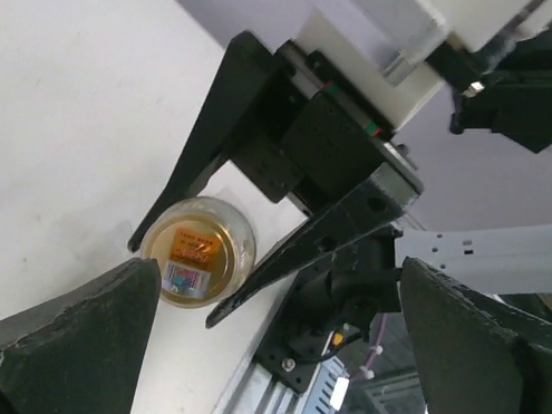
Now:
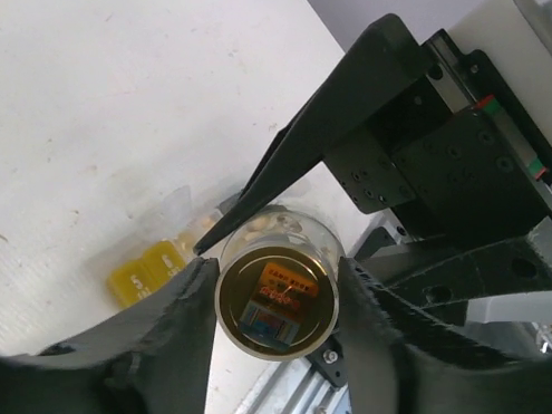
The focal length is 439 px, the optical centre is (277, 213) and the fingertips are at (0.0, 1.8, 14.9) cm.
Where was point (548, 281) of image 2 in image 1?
[393, 210]
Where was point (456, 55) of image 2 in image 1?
[302, 57]
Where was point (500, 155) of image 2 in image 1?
[342, 122]
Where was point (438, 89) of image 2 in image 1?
[296, 84]
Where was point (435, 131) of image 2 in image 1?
[299, 115]
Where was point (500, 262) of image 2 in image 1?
[360, 204]
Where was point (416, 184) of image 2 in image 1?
[301, 163]
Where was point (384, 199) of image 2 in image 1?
[284, 184]
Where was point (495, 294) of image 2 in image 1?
[366, 232]
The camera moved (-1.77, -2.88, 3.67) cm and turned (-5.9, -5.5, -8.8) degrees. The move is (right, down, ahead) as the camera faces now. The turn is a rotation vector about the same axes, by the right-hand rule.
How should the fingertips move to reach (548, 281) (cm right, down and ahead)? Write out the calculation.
In image 1: (393, 210)
Lens distortion: small
Without the rotation = (393, 210) rotated by (5.9, 5.5, 8.8) degrees = (442, 186)
Shift in x = 442 - 548 = -106 px
Pixels from centre = 442 - 277 = 165 px
Depth = (focal length * move right - pixels from centre * move ahead) / shift = (439 * (-1.77) - 165 * 3.67) / (-106) = (-777.03 - 605.55) / (-106) = -1382.58 / (-106) = 13.0 cm
Right of the camera = (x - centre x) * depth / focal length = (548 - 277) * 13.0 / 439 = 8.0 cm
Down from the camera = (y - centre y) * depth / focal length = (281 - 213) * 13.0 / 439 = 2.0 cm
From the fingertips = (right, down, depth) - fingertips = (8.0, 2.0, 13.0) - (0.0, 1.8, 14.9) = (8.0, 0.2, -1.9) cm
Between the fingers? no
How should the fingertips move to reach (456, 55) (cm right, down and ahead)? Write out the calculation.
In image 1: (302, 57)
Lens distortion: small
Without the rotation = (302, 57) rotated by (5.9, 5.5, 8.8) degrees = (375, 11)
Shift in x = 375 - 456 = -81 px
Pixels from centre = 375 - 277 = 98 px
Depth = (focal length * move right - pixels from centre * move ahead) / shift = (439 * (-1.77) - 98 * 3.67) / (-81) = (-777.03 - 359.66) / (-81) = -1136.69 / (-81) = 14.0 cm
Right of the camera = (x - centre x) * depth / focal length = (456 - 277) * 14.0 / 439 = 5.7 cm
Down from the camera = (y - centre y) * depth / focal length = (55 - 213) * 14.0 / 439 = -5.0 cm
From the fingertips = (right, down, depth) - fingertips = (5.7, -5.0, 14.0) - (0.0, 1.8, 14.9) = (5.7, -6.8, -0.9) cm
Between the fingers? no
